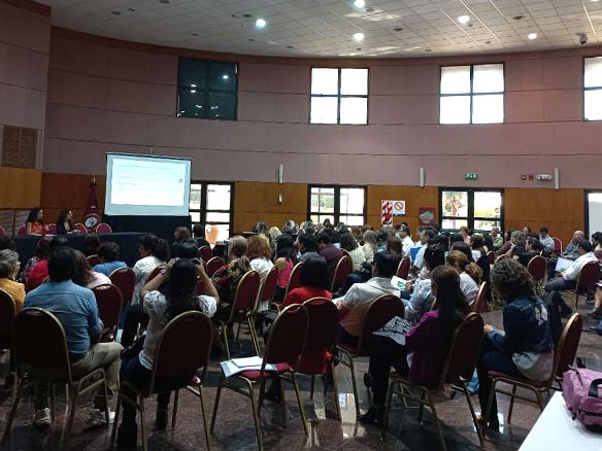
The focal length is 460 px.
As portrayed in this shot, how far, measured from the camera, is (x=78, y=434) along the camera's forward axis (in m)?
2.91

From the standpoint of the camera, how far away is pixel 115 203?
34.0ft

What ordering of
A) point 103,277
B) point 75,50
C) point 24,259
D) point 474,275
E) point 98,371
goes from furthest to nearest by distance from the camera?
point 75,50 > point 24,259 > point 474,275 > point 103,277 > point 98,371

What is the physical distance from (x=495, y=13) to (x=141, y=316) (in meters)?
9.83

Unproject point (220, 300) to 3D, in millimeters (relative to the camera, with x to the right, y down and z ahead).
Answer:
(-786, 725, 4399)

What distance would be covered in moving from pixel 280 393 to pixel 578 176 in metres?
11.4

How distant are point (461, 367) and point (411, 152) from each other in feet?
34.7

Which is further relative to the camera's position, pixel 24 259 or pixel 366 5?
pixel 366 5

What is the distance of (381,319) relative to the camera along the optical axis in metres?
3.28

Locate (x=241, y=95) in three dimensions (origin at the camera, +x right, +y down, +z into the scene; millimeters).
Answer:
(-1691, -3708, 12929)

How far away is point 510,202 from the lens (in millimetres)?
12286

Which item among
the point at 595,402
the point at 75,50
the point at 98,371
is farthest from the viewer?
the point at 75,50

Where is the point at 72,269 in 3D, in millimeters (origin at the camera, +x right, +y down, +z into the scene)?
(-1431, 275, 2813)

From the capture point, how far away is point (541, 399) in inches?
114

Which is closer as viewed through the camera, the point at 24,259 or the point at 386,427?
the point at 386,427

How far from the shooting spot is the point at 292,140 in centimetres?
1305

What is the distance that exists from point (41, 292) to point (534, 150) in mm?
12405

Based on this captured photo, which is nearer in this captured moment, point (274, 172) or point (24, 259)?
point (24, 259)

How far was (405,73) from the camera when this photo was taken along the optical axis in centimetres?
1298

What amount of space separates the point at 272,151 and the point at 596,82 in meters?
8.51

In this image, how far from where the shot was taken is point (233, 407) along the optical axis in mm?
3471

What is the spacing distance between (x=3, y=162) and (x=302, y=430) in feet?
30.7

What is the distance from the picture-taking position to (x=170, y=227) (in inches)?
427
